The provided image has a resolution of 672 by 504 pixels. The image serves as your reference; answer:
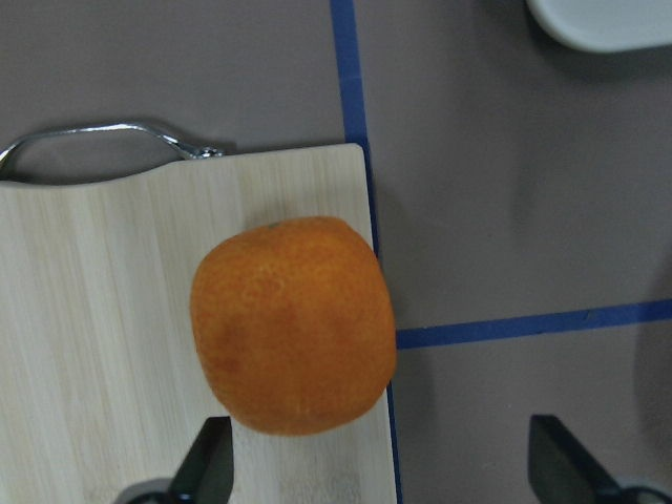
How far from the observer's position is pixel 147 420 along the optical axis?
0.749 ft

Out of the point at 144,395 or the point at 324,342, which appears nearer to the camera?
the point at 324,342

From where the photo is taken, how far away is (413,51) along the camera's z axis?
206 mm

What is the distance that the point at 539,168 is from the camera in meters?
0.216

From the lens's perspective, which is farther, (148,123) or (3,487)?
(3,487)

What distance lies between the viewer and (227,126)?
0.695 feet

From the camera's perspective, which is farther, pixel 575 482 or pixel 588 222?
pixel 588 222

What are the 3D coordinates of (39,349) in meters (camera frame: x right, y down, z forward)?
(-0.136, 0.043, 0.221)

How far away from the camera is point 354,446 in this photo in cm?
23.3

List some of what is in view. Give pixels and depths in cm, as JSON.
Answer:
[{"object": "orange", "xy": [293, 324], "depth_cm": 14.7}]

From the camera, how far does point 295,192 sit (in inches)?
8.20

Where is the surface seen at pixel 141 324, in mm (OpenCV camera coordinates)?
(-89, 32, 219)

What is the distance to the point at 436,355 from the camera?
0.765 ft

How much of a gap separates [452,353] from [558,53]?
0.141 metres

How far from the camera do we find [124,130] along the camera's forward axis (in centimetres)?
21.2

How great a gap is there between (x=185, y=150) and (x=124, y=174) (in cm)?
3.0

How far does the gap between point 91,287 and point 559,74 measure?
0.223 m

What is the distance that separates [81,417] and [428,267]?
17.7 centimetres
